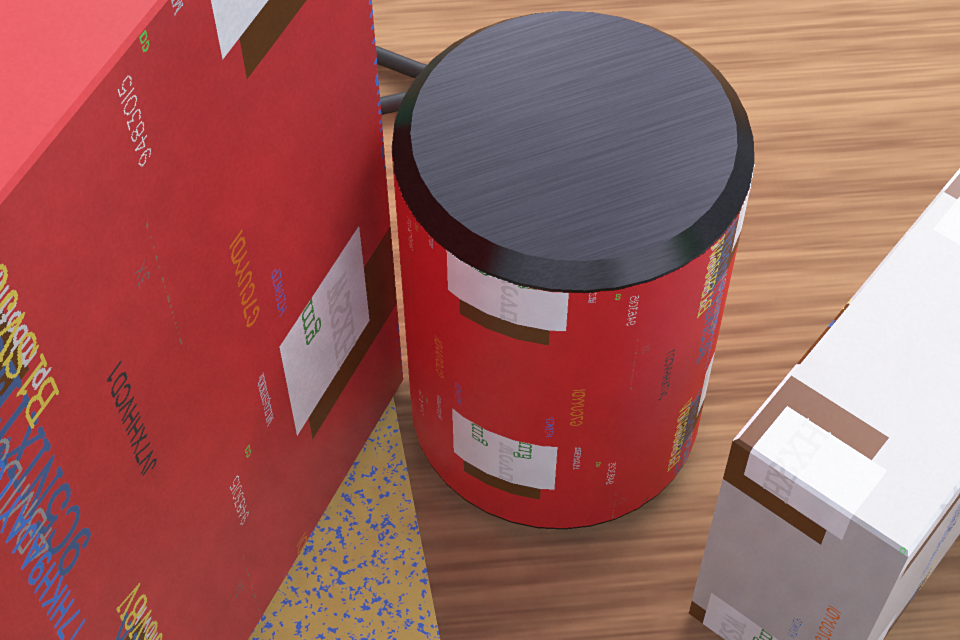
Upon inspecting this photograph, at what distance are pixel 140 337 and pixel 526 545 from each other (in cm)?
15.4

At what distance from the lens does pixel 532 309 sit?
31.5 centimetres

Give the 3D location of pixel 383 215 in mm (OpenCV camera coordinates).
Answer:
(-21, -23, 357)

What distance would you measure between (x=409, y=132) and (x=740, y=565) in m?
0.118

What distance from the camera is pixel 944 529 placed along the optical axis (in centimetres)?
34.0

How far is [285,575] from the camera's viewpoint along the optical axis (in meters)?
0.388

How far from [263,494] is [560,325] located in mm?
81

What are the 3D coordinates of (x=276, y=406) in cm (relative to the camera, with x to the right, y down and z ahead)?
(-4.3, 1.8, 33.9)

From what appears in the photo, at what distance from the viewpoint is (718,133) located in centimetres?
32.4

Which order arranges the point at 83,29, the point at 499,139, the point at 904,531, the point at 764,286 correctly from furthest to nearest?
the point at 764,286 > the point at 499,139 > the point at 904,531 > the point at 83,29

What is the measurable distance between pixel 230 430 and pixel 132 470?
38 millimetres

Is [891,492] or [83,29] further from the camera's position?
[891,492]

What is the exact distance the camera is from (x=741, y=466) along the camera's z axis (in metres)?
0.319

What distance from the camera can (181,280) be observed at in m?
0.274

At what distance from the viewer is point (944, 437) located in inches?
12.36

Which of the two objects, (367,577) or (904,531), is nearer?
(904,531)

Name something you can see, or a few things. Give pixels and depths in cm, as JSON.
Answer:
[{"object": "can", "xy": [565, 259], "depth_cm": 30.7}]

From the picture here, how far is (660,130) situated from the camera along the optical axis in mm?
325
